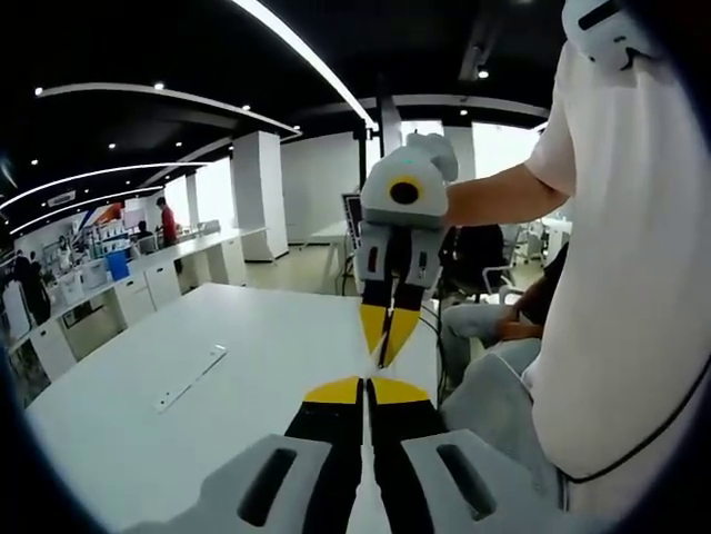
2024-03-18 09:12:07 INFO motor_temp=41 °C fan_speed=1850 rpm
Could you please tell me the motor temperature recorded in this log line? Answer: 41 °C
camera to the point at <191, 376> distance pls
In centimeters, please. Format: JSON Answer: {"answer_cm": 46.0}
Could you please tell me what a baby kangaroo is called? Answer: A baby kangaroo is called a joey.
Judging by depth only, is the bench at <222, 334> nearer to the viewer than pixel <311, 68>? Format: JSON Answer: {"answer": true}
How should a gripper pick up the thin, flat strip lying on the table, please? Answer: Gently, by its long edges
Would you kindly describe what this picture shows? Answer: A fisheye view of an office or lab shows a gripper with yellow-tipped jaws over a white table, with a person in a white shirt holding a similar gripper and other people in the background.
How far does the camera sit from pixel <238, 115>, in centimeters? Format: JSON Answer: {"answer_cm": 296.5}
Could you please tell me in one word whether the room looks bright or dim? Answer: Bright
